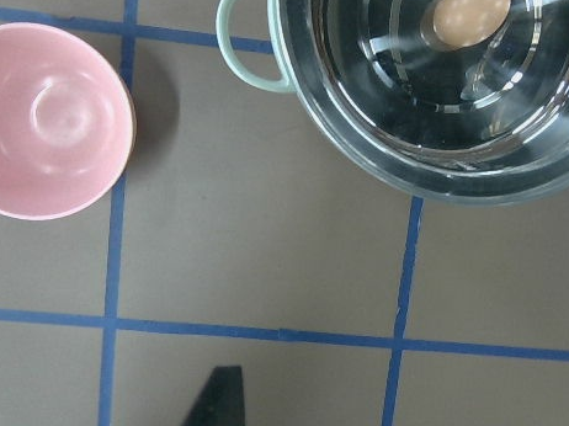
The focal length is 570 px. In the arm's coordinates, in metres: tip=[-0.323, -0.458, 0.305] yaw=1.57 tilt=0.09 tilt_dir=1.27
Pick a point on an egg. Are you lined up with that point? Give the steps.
Egg: at (471, 10)
Spot straight below the gripper: (352, 194)
Error right in the image ~ 0.075 m
Error up in the image ~ 0.135 m
Image right, in the arm's axes = (cos(yaw), sin(yaw)) = (cos(1.57), sin(1.57)) = (0.001, 1.000)
Image up, in the arm's axes = (-sin(yaw), cos(yaw)) = (-1.000, 0.001)
Move = error right * image right + error up * image up = 0.075 * (0.001, 1.000) + 0.135 * (-1.000, 0.001) = (-0.135, 0.075) m
Goal = tip + move = (-0.323, -0.458) + (-0.135, 0.075) = (-0.458, -0.383) m
Length of the move = sqrt((-0.135)**2 + 0.075**2) = 0.154 m
Lined up (within 0.02 m)? 0.154 >= 0.02, so no
